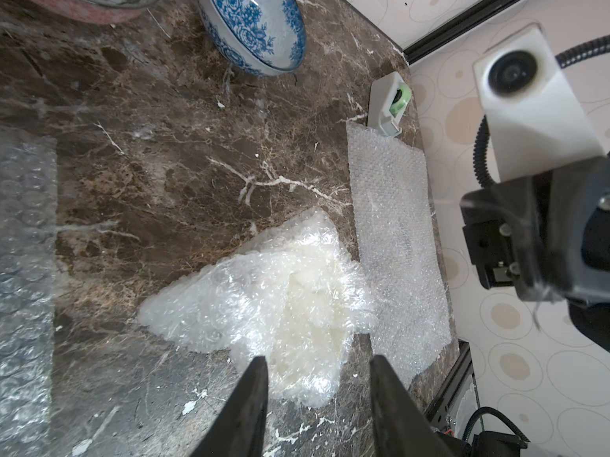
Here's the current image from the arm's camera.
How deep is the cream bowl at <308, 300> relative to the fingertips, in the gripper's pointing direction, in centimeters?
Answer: Approx. 11.3 centimeters.
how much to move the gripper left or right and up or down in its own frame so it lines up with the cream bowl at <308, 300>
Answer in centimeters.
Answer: 0.7 centimeters to the left / 7.3 centimeters down.
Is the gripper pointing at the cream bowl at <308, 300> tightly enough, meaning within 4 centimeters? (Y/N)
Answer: N
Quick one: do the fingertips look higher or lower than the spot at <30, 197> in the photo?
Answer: Lower.
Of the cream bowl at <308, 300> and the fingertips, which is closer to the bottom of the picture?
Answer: The fingertips.
